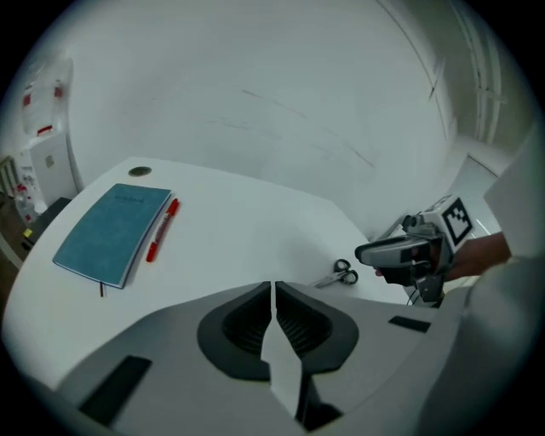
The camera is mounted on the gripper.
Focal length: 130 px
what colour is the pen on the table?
Red
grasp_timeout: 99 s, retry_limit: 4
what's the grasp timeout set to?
99 s
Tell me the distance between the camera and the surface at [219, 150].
54.0 centimetres, roughly.
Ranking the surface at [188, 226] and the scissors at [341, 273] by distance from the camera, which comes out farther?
It's the scissors at [341, 273].
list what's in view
A notebook, a pen, scissors, a white table, the gripper's fingers and a hand-held device with a black and white marker on it.
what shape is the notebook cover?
Rectangular
